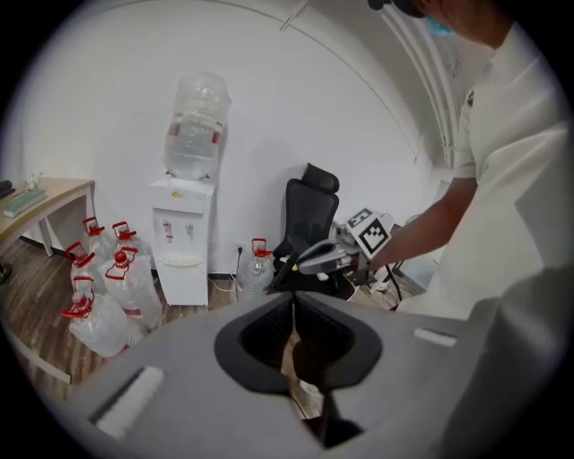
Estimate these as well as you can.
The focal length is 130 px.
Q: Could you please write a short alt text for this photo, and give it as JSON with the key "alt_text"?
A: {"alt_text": "Fisheye view from a gripper in a white-walled room, with a person in a white top standing on the right and large plastic bottles on the floor to the left."}
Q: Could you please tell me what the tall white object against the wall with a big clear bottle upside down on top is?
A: It is a water dispenser.
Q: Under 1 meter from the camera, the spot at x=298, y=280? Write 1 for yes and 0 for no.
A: 1
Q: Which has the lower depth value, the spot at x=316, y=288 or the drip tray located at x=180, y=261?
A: the drip tray located at x=180, y=261
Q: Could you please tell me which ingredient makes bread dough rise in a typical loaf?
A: Yeast
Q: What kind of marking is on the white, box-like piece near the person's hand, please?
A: A black-and-white square fiducial marker
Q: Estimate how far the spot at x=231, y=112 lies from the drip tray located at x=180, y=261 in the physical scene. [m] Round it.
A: ~0.89 meters
